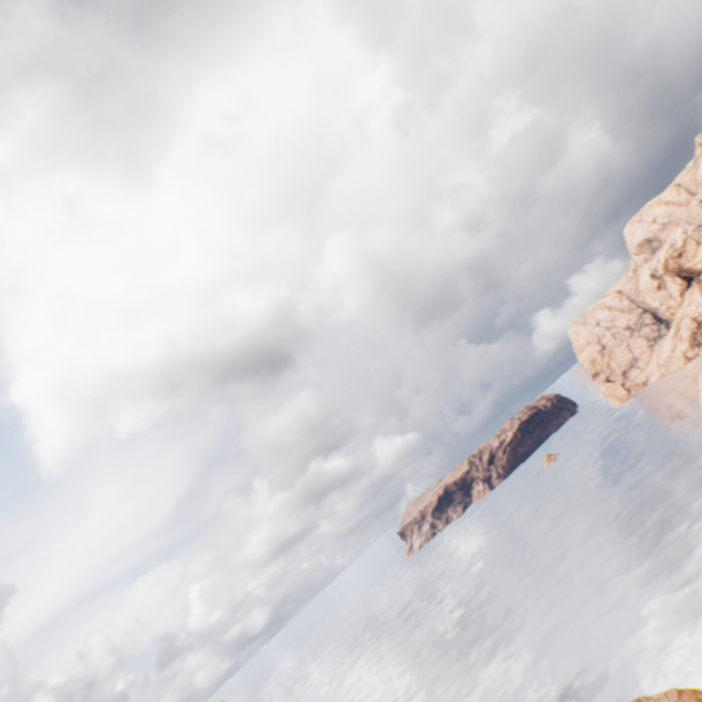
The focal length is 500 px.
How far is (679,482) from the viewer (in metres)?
80.8

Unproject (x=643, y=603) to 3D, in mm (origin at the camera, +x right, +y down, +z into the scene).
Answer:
(32728, 28110, 60772)

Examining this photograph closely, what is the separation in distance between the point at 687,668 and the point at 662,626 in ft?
25.5

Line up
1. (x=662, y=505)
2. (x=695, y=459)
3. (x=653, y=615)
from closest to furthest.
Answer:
1. (x=653, y=615)
2. (x=662, y=505)
3. (x=695, y=459)

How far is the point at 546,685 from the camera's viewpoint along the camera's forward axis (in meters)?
61.7

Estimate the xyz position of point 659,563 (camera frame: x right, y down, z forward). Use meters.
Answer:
(37.33, 25.49, 65.56)

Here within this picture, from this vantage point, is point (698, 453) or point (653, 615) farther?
point (698, 453)

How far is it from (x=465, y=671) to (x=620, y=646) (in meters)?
32.3

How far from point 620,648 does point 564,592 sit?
22394 millimetres

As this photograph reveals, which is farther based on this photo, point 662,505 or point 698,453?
point 698,453

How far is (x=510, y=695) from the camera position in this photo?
65894mm

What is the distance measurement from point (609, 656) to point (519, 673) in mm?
15648

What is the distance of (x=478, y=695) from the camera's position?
7234 centimetres

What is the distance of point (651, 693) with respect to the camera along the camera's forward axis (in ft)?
158

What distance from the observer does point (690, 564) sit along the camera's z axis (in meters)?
60.3

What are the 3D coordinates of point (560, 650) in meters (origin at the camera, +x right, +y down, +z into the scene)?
(25.35, 36.40, 65.93)

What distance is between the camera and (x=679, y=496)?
76830 millimetres

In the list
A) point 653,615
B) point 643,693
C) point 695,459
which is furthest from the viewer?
point 695,459

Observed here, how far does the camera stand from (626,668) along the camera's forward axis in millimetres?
53508

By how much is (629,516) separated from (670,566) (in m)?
22.0

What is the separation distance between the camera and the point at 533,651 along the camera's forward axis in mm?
70777

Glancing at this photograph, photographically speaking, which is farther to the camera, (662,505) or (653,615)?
(662,505)

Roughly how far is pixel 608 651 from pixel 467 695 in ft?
84.2
